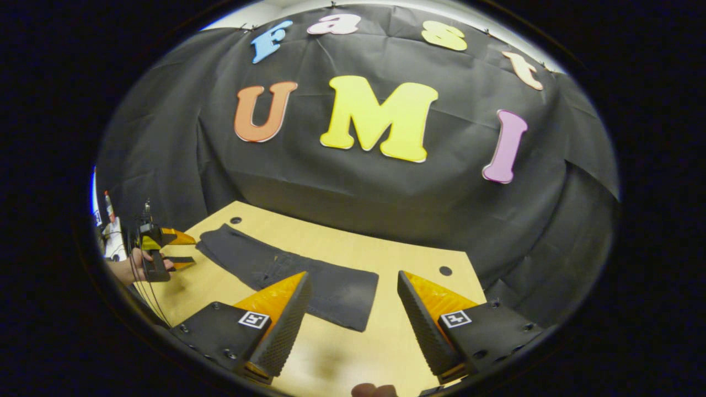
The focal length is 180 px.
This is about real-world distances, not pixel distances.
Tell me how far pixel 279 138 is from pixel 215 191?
20.35 inches

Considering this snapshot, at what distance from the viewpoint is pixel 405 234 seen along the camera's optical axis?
27.19 inches

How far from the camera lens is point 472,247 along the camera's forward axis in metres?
0.657

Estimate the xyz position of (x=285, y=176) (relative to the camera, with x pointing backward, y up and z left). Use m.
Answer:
(-0.662, 0.121, 0.277)

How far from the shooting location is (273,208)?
755mm

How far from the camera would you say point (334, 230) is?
711mm

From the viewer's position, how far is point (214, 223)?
0.575 metres

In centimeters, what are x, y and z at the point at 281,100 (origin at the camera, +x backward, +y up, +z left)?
(-54.8, 46.5, 29.3)

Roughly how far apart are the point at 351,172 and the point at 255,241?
0.434 metres

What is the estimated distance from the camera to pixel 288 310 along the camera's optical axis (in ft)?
0.271

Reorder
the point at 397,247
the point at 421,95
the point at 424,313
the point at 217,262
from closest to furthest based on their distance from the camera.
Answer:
1. the point at 424,313
2. the point at 217,262
3. the point at 421,95
4. the point at 397,247

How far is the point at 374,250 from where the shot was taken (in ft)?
2.071

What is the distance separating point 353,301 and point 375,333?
0.115 metres

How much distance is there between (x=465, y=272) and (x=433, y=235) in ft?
0.736

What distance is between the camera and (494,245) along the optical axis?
61.5 centimetres

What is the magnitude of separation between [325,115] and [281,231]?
0.516 metres

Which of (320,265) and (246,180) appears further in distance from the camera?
(246,180)

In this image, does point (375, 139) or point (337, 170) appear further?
point (337, 170)

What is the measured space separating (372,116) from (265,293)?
0.585m

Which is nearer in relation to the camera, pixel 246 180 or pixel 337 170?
pixel 337 170

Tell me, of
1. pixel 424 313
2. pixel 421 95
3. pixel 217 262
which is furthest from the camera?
pixel 421 95

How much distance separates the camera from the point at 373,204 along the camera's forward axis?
2.091 ft

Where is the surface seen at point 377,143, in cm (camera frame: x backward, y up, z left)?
(-54.6, 22.5, -7.5)
